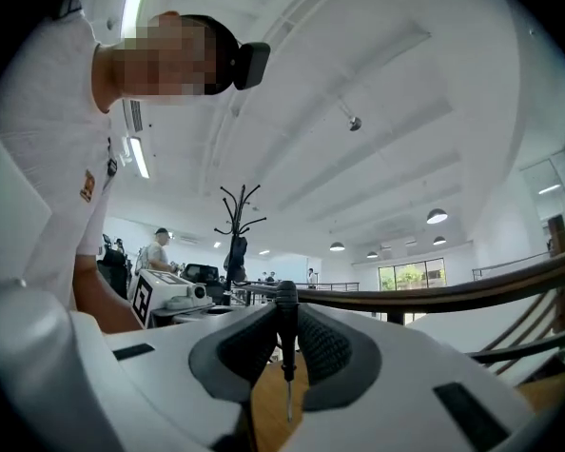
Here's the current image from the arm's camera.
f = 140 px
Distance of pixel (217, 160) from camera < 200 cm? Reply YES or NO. NO
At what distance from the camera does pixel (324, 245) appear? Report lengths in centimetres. Roughly 686.8 cm from the viewpoint.
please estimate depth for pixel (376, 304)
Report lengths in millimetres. Close to 421 mm.
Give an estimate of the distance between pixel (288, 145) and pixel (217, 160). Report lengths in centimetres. About 174.7 cm, straight-line.
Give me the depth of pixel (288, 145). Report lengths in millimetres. Somewhere near 3082 mm.
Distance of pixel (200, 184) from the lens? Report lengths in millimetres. I'd say 4008 mm.
